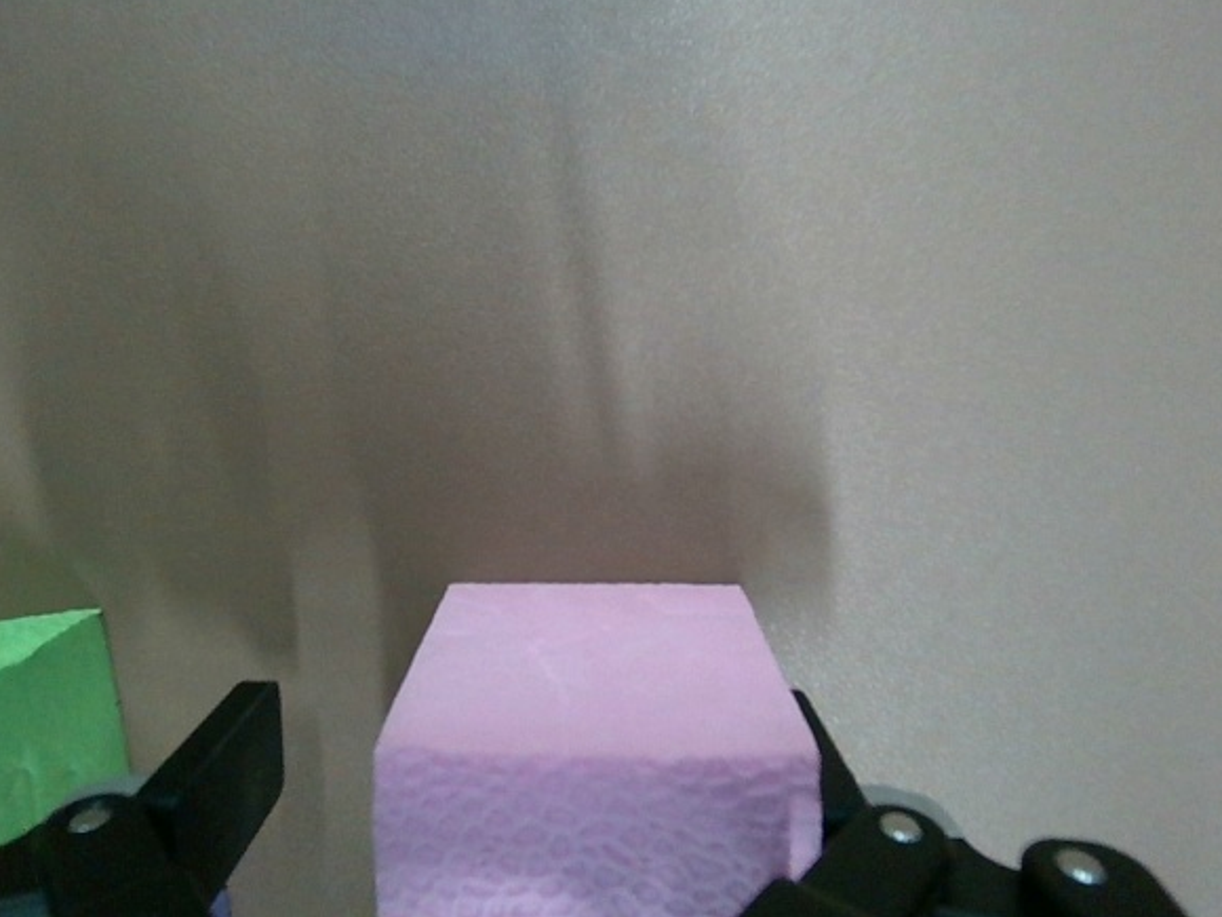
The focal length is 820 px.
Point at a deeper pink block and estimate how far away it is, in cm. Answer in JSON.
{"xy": [599, 749], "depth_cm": 10.6}
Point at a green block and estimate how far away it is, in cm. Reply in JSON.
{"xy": [9, 724], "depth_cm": 14.4}
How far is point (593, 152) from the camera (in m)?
0.16
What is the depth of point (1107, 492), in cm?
16.2
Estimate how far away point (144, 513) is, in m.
0.17
